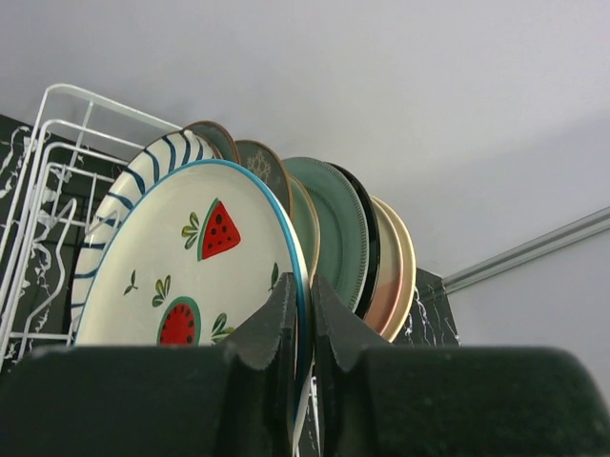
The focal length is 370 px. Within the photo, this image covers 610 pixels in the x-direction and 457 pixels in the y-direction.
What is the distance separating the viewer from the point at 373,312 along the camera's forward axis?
0.351 meters

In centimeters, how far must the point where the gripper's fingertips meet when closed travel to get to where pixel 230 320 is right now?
4.9

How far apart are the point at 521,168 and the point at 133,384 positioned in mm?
579

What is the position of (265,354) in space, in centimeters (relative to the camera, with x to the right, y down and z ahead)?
(-0.8, 2.3, 7.1)

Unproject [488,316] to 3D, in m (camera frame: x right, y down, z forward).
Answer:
(0.358, 0.168, 0.740)

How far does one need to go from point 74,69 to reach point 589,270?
784mm

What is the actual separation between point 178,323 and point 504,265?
0.707m

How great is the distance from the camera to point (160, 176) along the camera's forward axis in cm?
34.1

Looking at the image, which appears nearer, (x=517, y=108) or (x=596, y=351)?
(x=517, y=108)

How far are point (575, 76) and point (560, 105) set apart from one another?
0.125ft

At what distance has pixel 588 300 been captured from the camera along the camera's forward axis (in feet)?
2.029

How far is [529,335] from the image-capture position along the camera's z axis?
0.672 metres

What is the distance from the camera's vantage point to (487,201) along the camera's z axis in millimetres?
575

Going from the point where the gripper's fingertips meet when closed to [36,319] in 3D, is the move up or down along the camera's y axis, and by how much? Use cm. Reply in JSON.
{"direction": "down", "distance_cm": 5.7}

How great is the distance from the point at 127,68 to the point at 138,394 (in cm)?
39.0

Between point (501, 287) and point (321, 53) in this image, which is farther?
point (501, 287)

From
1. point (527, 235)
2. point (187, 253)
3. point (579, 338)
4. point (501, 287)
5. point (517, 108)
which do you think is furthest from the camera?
point (501, 287)

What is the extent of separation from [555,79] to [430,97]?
0.128 metres

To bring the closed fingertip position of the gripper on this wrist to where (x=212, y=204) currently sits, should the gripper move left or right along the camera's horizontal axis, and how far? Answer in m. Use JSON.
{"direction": "left", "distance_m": 0.049}

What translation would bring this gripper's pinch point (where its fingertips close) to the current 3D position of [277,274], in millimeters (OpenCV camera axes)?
(-12, -1, 13)

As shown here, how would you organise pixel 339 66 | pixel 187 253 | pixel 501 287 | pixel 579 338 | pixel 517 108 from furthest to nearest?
pixel 501 287 > pixel 579 338 > pixel 517 108 > pixel 339 66 > pixel 187 253

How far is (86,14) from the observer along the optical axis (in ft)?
0.998

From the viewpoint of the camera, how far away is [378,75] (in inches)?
14.59

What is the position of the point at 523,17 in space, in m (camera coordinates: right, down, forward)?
(0.190, -0.190, 0.326)

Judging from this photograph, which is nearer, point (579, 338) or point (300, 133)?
point (300, 133)

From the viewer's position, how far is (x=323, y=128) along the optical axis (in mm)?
428

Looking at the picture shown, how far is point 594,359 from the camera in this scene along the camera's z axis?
1.933ft
